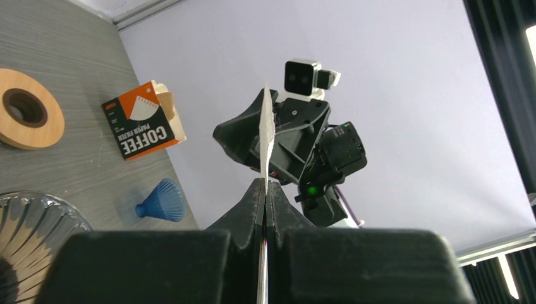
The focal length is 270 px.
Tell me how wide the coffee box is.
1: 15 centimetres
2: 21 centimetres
1: 15 centimetres
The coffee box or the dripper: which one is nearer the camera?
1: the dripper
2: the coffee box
1: the dripper
